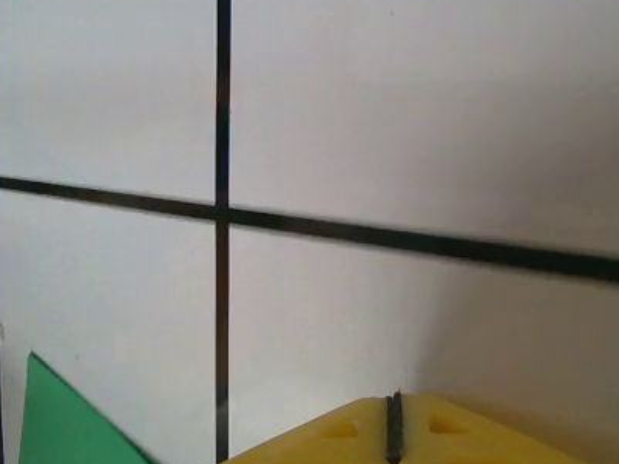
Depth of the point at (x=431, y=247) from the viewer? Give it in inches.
3.7 inches
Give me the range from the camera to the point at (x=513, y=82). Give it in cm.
8.2 centimeters
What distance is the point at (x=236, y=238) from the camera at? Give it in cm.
12.2 centimeters
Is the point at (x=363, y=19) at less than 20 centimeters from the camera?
Yes
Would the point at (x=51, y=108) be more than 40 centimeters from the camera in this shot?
No
